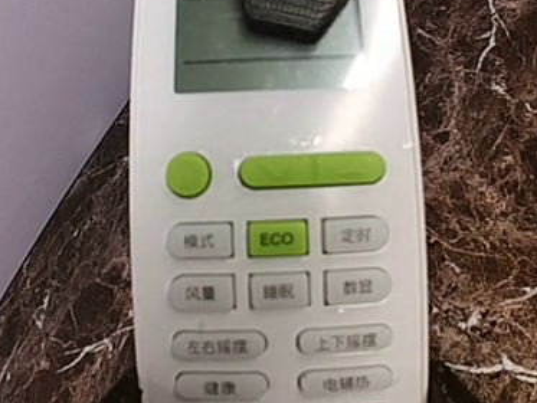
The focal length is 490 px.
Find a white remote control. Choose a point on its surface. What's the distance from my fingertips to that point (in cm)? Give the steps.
Where the fingertips would meet: at (287, 391), depth ≈ 9.2 cm
White remote control: at (280, 282), depth ≈ 8.1 cm
Forward = object depth - fingertip depth = 8.1 - 9.2 = -1.1 cm
Right of the fingertips ≈ -0.2 cm
Down from the fingertips ≈ -2.8 cm
Straight-line distance = √(forward² + right² + down²) = √((-1.1)² + (-0.2)² + (-2.8)²) = 3.0 cm
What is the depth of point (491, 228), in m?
0.361
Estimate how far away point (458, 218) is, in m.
0.381
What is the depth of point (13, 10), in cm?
58.1
